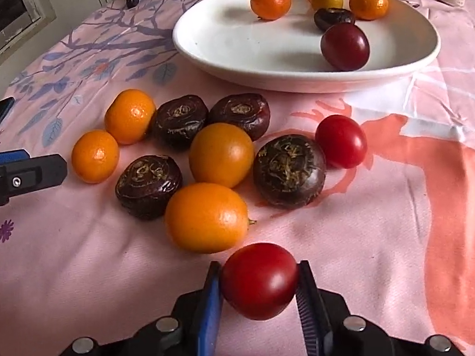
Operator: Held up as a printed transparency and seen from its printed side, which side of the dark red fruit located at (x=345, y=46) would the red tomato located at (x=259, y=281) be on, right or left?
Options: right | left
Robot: left
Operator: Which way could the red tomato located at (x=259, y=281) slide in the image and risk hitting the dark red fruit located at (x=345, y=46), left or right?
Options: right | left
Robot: right
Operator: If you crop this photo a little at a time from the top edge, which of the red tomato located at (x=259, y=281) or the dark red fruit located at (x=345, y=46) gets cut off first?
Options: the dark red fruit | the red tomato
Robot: the dark red fruit
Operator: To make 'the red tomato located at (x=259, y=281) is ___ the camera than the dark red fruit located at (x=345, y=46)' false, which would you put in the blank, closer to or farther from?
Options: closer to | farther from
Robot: farther from
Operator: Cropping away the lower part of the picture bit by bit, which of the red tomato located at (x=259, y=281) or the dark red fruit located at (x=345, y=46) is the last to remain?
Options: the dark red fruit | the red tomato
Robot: the dark red fruit
